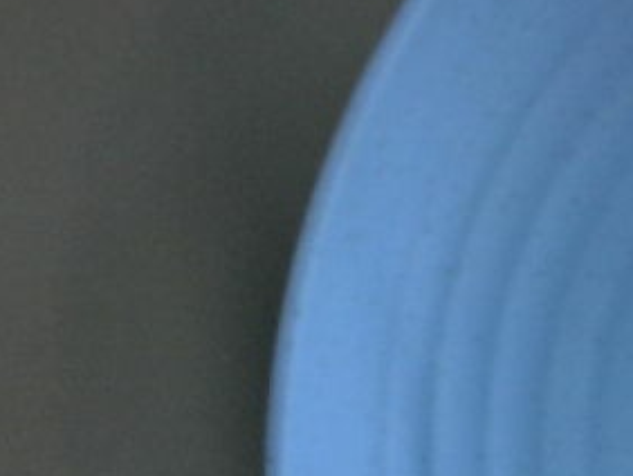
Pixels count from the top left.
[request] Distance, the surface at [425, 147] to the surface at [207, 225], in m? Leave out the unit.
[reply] 0.036
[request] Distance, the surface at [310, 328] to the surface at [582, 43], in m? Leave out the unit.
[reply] 0.053
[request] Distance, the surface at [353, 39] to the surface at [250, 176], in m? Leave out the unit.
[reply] 0.024
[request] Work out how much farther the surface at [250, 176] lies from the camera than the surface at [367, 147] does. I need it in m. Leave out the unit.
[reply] 0.022
